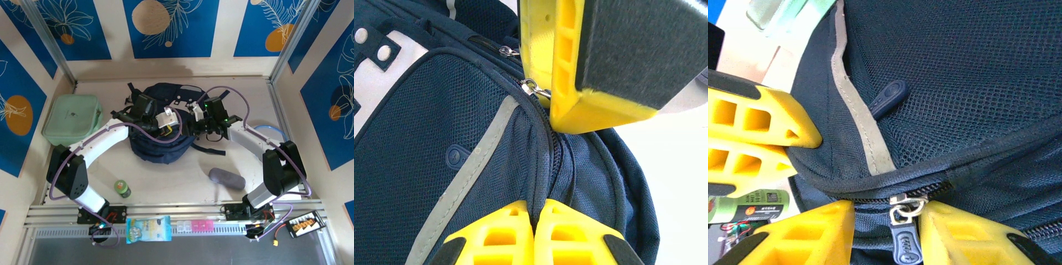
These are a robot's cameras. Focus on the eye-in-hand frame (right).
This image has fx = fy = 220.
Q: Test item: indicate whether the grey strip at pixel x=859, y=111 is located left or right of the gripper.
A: left
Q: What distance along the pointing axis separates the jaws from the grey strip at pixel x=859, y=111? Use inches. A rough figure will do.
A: 1
